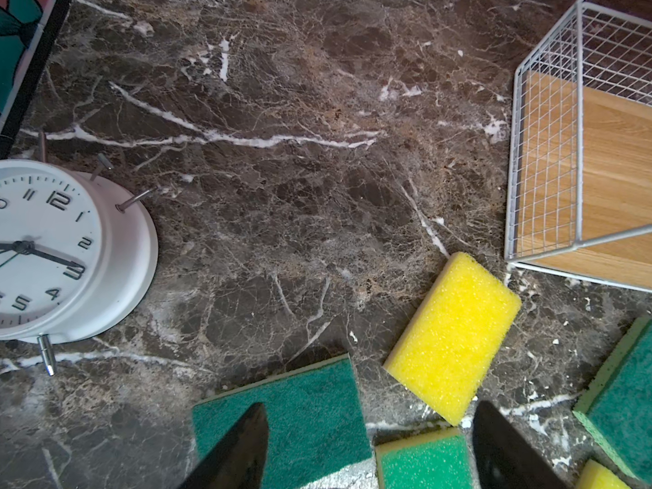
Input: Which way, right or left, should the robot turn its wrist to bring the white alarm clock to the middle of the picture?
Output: left
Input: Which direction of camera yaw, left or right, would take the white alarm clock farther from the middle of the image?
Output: right
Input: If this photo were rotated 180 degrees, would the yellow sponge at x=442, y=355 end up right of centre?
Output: no
